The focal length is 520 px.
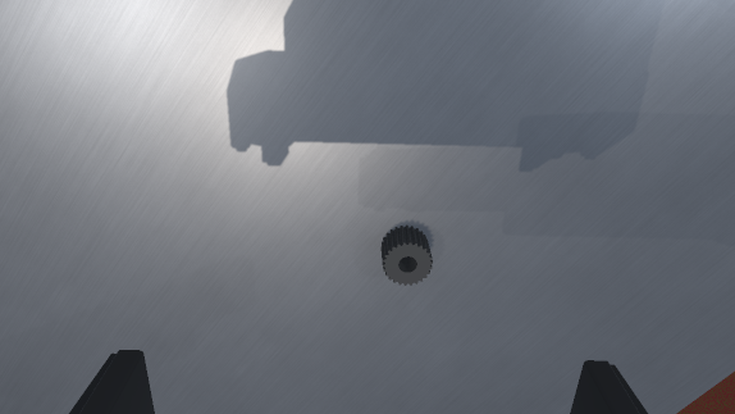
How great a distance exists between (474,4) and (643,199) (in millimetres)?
121

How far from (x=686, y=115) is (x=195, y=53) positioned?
0.209 meters

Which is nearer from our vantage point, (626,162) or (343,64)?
(343,64)

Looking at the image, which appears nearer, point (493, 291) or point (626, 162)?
point (626, 162)

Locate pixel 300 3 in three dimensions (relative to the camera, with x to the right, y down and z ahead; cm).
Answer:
(-2.6, -7.9, 20.2)

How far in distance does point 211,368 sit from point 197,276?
58 millimetres

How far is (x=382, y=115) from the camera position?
8.75 inches

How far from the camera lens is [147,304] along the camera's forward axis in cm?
26.1

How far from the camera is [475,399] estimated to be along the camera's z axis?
0.293 meters

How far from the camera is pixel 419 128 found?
0.225 metres

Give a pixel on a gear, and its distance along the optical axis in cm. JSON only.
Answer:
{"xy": [403, 246], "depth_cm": 23.1}

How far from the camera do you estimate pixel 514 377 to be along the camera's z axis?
0.942 ft

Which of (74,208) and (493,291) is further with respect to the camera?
(493,291)

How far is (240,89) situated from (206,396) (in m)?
0.173

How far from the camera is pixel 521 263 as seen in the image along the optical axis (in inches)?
10.06

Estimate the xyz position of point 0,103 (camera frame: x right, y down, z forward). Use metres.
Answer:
(-0.153, -0.043, 0.216)

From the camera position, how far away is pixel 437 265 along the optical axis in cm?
25.5

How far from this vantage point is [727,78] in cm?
21.9
